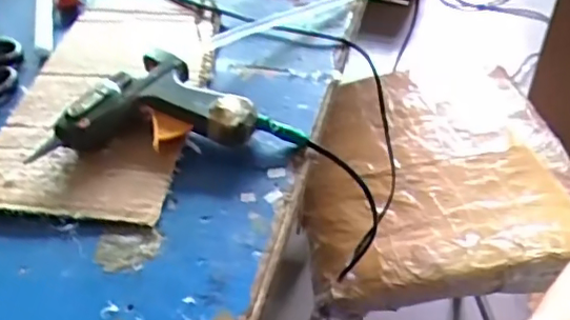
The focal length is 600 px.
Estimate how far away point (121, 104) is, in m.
0.438
